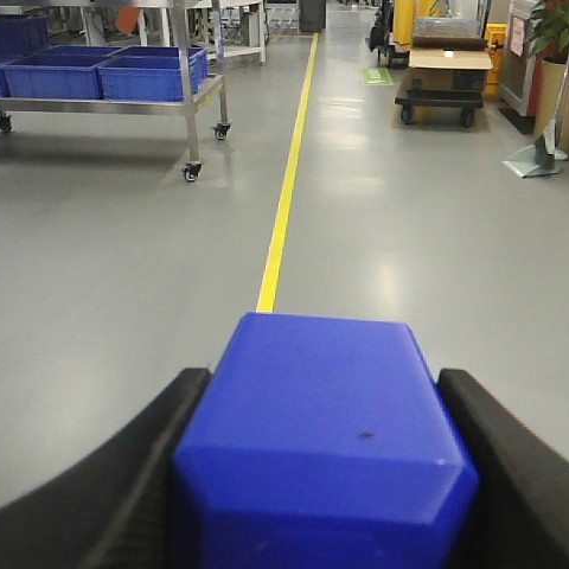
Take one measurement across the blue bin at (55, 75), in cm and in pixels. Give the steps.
Physical span ≈ 45.9 cm
Edge pixels: (5, 74), (98, 77)
Apparent span = √((98 − 5)² + (77 − 74)²) = 93 px
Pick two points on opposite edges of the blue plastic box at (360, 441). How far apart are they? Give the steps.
Physical span ≈ 4.5 cm
Edge pixels: (180, 441), (461, 441)
Apparent span = 461 − 180 = 281 px
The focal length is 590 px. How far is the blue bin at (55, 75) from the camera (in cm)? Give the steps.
Depth = focal length × physical span / apparent span = 590 × 45.9 / 93 = 291.2 cm
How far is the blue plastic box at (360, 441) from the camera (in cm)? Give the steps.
Depth = focal length × physical span / apparent span = 590 × 4.5 / 281 = 9.4 cm
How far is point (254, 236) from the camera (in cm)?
247.4
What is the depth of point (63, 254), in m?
2.31
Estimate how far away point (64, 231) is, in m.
2.49
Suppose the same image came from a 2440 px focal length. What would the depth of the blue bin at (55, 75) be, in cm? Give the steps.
Depth = focal length × physical span / apparent span = 2440 × 45.9 / 93 = 1204.3 cm
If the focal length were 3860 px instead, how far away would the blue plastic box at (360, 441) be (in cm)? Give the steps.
Depth = focal length × physical span / apparent span = 3860 × 4.5 / 281 = 61.8 cm
